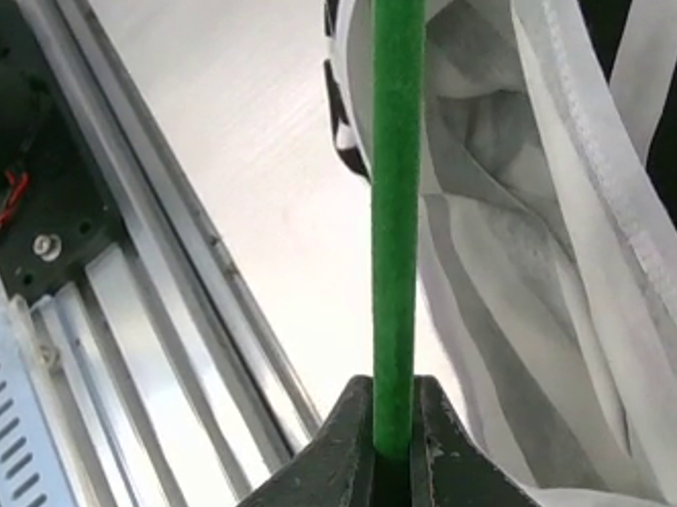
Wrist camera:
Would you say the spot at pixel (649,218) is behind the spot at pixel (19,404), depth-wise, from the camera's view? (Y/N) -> N
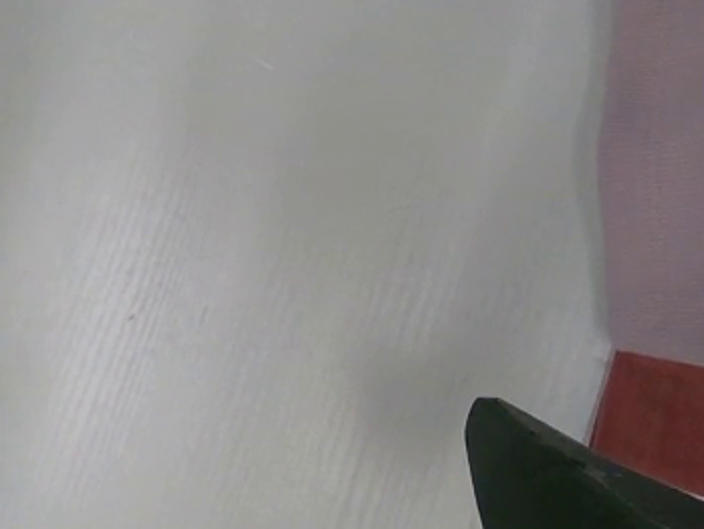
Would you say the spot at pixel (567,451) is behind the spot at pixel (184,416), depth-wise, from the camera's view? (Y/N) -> N
